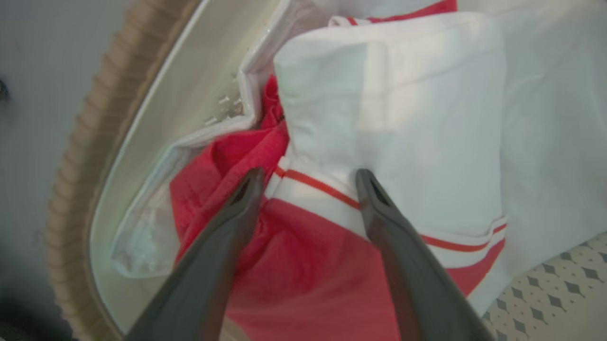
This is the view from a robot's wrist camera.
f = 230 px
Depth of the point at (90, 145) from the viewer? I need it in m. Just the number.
0.072
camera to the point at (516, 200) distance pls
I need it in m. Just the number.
0.140
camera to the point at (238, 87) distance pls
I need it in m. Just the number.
0.100
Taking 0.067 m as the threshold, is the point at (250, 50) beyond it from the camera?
Yes.
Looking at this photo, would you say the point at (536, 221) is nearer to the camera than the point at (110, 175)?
No.
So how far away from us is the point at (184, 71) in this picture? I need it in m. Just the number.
0.079
